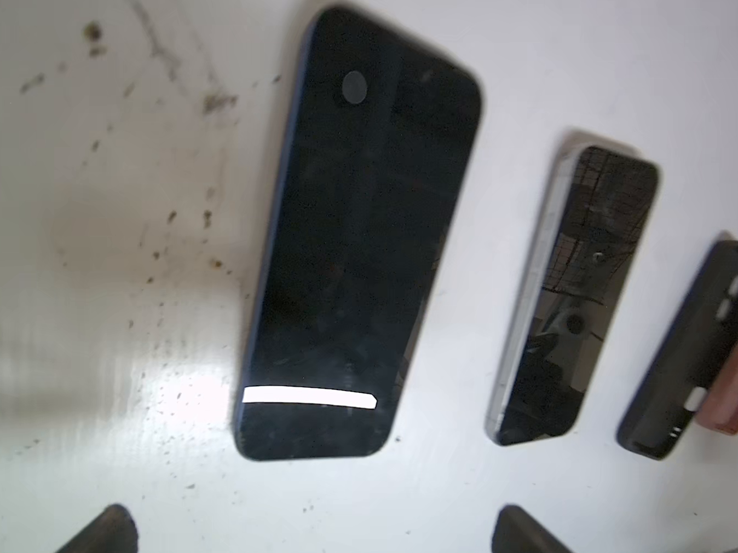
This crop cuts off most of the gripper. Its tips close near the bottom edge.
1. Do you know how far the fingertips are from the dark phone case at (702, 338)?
13.2 inches
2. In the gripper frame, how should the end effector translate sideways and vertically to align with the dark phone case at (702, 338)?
11.2 inches to the right, then 1.7 inches down
